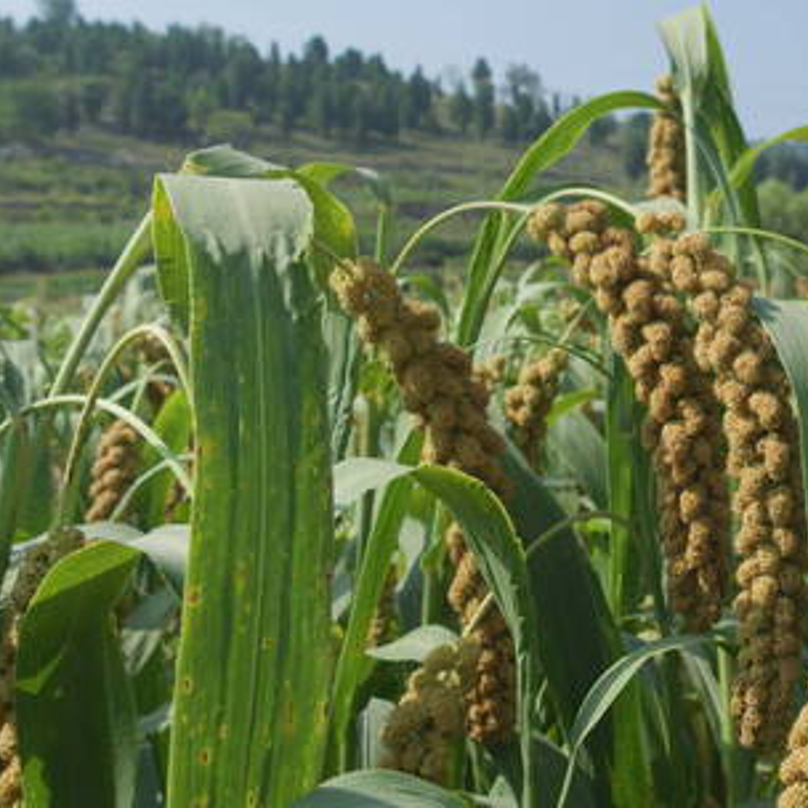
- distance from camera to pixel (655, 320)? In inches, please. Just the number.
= 32
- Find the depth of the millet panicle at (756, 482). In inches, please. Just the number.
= 32
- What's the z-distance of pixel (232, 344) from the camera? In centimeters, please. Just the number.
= 81
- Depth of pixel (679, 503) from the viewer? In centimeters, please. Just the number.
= 82
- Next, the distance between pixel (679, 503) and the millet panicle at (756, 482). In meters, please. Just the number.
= 0.03
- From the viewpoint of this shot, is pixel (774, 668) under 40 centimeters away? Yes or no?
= no
